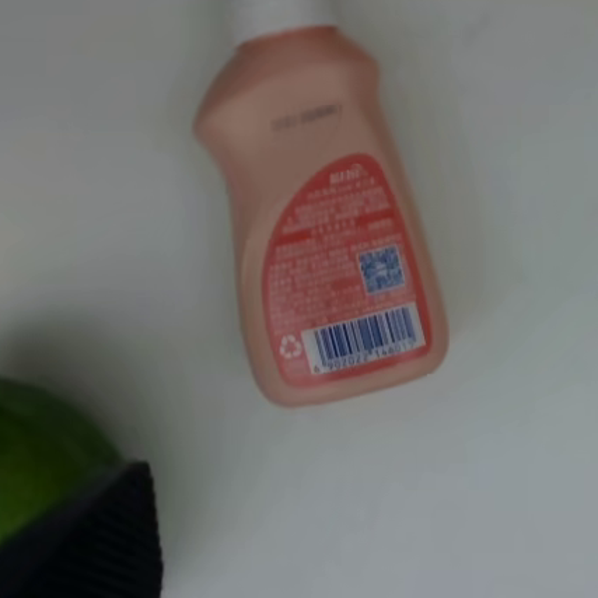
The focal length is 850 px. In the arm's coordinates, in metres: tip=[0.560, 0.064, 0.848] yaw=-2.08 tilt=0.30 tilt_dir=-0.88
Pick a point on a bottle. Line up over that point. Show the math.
Bottle: pixel (341, 300)
Going straight down, the gripper lands at: (384, 342)
Error right in the image ≈ -0.011 m
Error up in the image ≈ 0.011 m
Image right, in the arm's axes = (cos(yaw), sin(yaw)) = (cos(-2.08), sin(-2.08)) = (-0.487, -0.873)
Image up, in the arm's axes = (-sin(yaw), cos(yaw)) = (0.873, -0.487)
Move = error right × image right + error up × image up = -0.011 × (-0.487, -0.873) + 0.011 × (0.873, -0.487) = (0.015, 0.004) m
Target = tip + move = (0.560, 0.064) + (0.015, 0.004) = (0.575, 0.068) m
Length of the move = √(0.015² + 0.004²) = 0.016 m
Lined up to begin with (within 0.02 m)? 0.016 < 0.02, so yes
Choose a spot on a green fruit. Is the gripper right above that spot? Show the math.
Green fruit: pixel (27, 450)
Going straight down, the gripper lands at: (384, 342)
Error right in the image ≈ -0.082 m
Error up in the image ≈ -0.019 m
Image right, in the arm's axes = (cos(yaw), sin(yaw)) = (cos(-2.08), sin(-2.08)) = (-0.487, -0.873)
Image up, in the arm's axes = (-sin(yaw), cos(yaw)) = (0.873, -0.487)
Move = error right × image right + error up × image up = -0.082 × (-0.487, -0.873) + (-0.019) × (0.873, -0.487) = (0.023, 0.081) m
Target = tip + move = (0.560, 0.064) + (0.023, 0.081) = (0.583, 0.145) m
Length of the move = √(0.023² + 0.081²) = 0.084 m
Lined up (within 0.02 m)? 0.084 ≥ 0.02, so no
